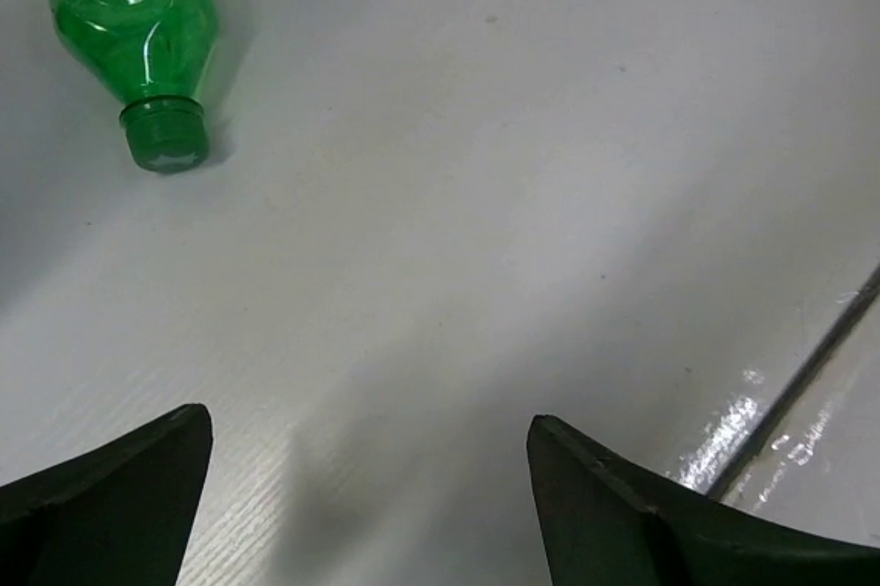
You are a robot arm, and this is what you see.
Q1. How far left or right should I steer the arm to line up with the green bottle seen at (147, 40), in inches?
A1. 3.4 in left.

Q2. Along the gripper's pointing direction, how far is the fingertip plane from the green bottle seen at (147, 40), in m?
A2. Approx. 0.152 m.

